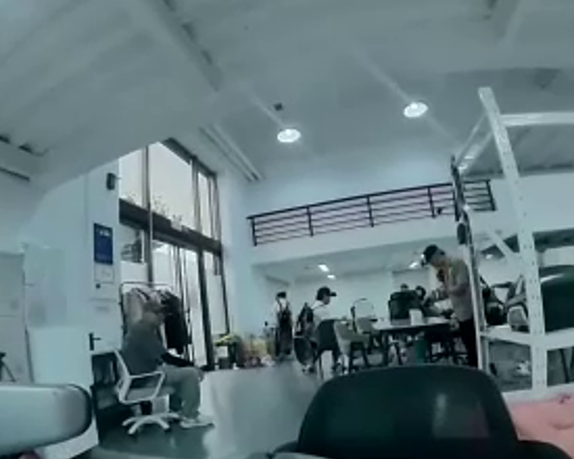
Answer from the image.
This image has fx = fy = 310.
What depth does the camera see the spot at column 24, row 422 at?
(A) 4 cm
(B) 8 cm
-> B
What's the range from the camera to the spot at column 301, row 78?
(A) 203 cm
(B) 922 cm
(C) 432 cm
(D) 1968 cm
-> A
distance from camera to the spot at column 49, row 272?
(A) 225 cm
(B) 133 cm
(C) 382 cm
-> A
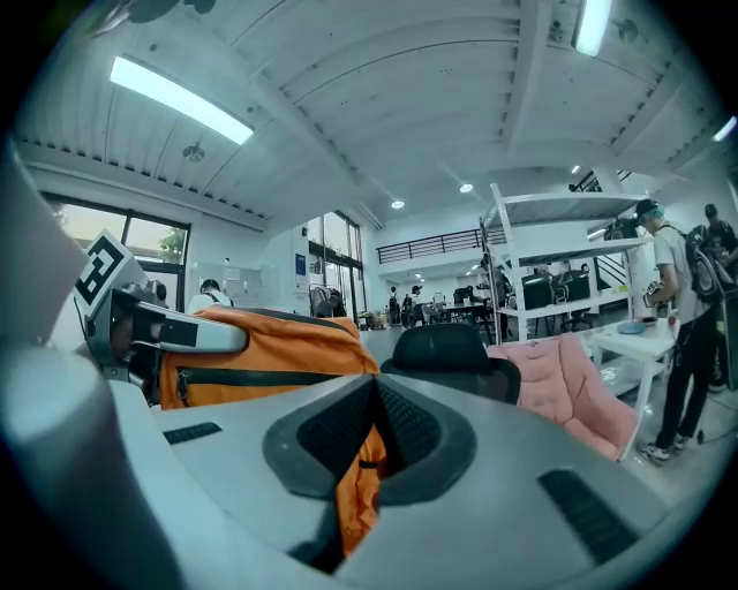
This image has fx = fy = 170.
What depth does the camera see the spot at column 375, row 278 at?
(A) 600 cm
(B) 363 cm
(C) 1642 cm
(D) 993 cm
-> A
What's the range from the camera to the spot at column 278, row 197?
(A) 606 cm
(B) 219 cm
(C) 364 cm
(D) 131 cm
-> B
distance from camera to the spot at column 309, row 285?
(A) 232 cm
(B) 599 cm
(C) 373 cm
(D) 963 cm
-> C
